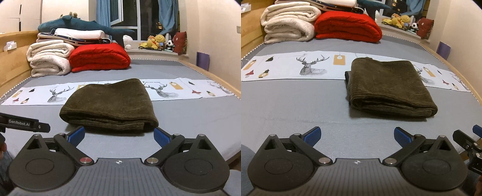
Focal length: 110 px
Pixel (x=195, y=42) lies at roughly 51 inches from the camera.
Looking at the wooden bed rail located at (x=211, y=75) and pixel (x=121, y=133), the camera sits closer to pixel (x=121, y=133).
Between the wooden bed rail located at (x=211, y=75) and pixel (x=45, y=149), the distance is 51 inches.
